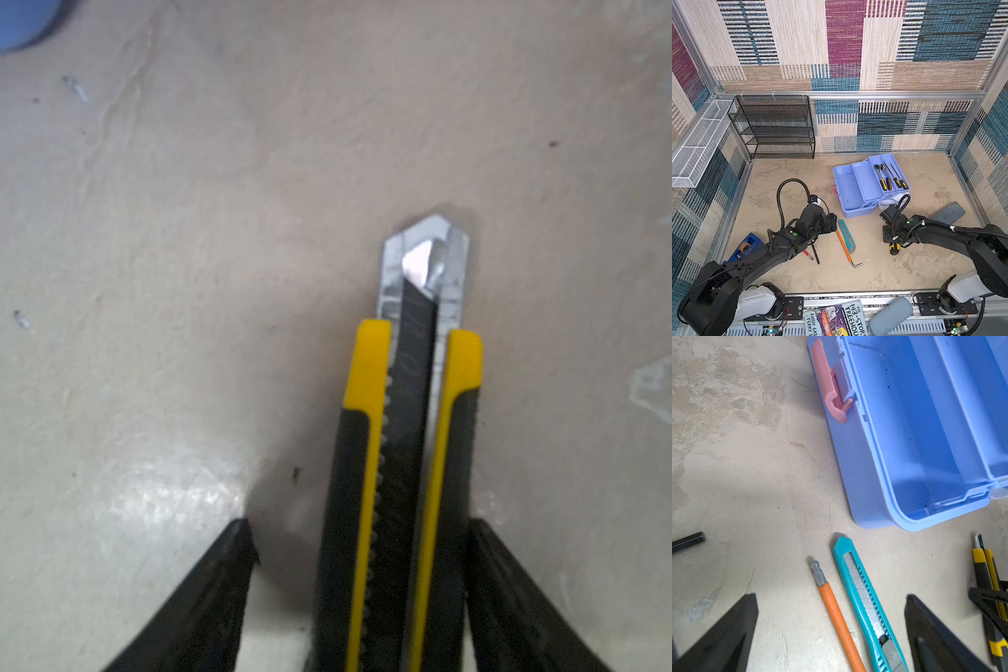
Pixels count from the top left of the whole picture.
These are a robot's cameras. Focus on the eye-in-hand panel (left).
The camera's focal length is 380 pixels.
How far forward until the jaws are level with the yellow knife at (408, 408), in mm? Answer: Around 8 mm
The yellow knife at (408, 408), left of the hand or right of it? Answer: Right
